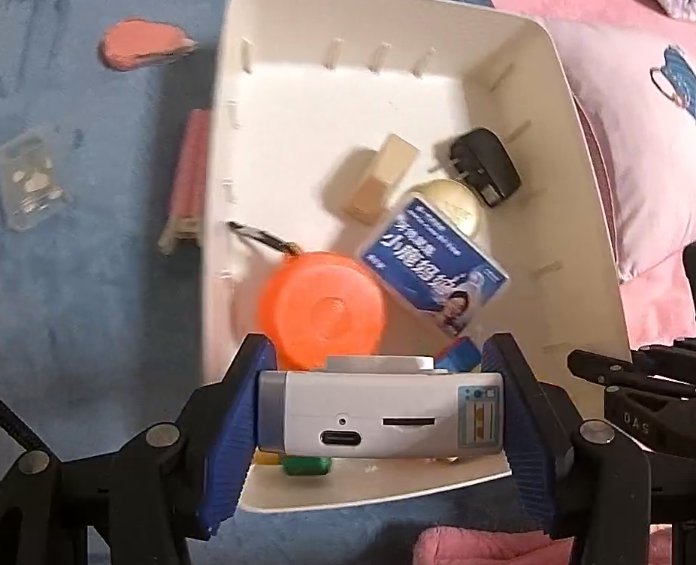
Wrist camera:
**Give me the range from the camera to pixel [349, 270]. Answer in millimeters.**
270 mm

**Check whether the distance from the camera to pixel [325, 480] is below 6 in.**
no

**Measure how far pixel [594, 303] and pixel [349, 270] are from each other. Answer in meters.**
0.166 m

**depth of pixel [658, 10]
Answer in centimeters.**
72.3 cm

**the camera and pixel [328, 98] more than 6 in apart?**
yes

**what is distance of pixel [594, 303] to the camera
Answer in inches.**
11.0 in

